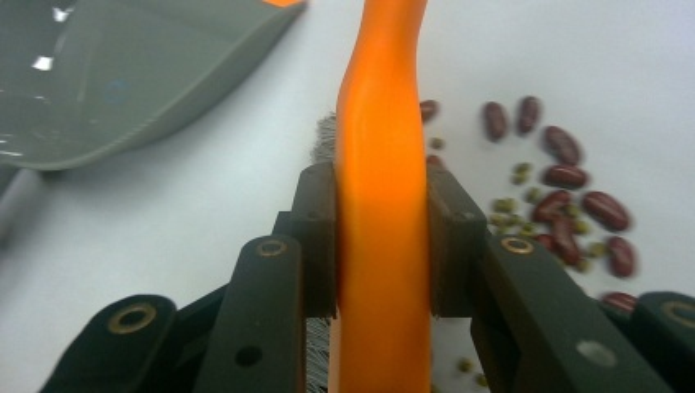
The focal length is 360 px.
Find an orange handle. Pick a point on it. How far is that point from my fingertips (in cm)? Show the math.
Where the fingertips would meet: at (374, 223), depth: about 11.2 cm
Orange handle: at (379, 341), depth: about 8.1 cm
Forward = object depth - fingertip depth = 8.1 - 11.2 = -3.1 cm
Right of the fingertips: about -0.1 cm
Down from the fingertips: about 2.5 cm
Total distance = sqrt(forward^2 + right^2 + down^2) = sqrt((-3.1)^2 + (-0.1)^2 + 2.5^2) = 4.0 cm
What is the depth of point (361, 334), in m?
0.082
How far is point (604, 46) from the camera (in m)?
0.138
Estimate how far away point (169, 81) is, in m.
0.196
